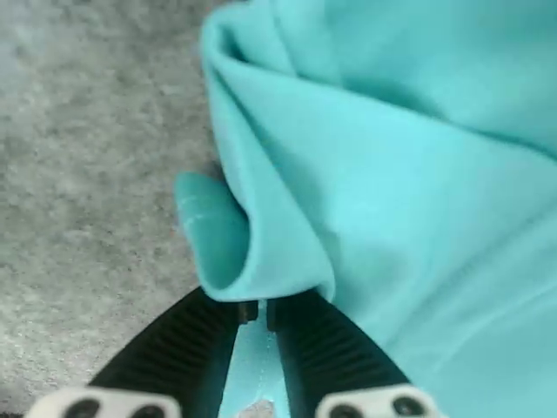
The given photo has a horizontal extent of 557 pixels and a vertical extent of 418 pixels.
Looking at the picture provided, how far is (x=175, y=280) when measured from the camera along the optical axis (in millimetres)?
127

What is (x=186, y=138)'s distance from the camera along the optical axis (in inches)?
3.71

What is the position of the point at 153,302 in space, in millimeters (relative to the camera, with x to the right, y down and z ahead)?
(-46, 32, 136)

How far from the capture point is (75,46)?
8.4 centimetres

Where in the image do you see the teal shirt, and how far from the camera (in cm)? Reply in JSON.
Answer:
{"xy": [418, 173], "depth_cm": 9.2}

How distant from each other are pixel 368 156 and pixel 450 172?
19mm

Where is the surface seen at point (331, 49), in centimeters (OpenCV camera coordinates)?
(0.8, -3.1, 7.6)

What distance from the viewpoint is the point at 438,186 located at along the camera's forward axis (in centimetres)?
9.4

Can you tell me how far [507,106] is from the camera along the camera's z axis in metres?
0.08

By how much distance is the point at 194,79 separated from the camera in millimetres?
85

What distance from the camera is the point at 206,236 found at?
0.10 metres

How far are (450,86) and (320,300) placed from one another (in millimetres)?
65

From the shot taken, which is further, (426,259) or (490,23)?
(426,259)

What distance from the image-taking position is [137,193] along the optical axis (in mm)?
107

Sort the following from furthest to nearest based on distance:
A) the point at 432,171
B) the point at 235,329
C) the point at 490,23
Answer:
1. the point at 235,329
2. the point at 432,171
3. the point at 490,23

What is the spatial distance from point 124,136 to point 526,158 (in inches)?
3.66

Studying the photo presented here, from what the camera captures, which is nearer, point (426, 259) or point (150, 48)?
point (150, 48)

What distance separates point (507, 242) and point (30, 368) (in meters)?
0.20
